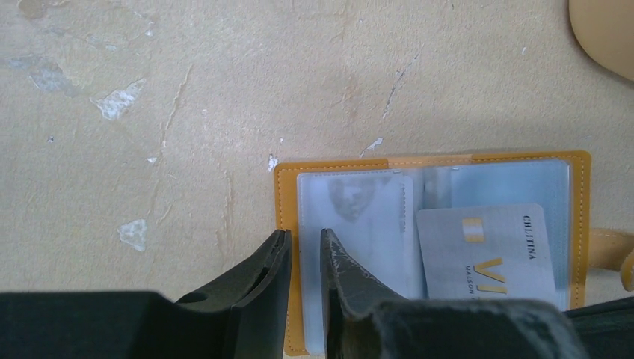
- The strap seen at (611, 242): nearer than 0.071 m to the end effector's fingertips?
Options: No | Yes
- No
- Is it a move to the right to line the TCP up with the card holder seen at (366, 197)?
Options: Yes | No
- Yes
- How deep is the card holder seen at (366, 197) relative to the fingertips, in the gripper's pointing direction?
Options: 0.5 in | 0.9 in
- 0.9 in
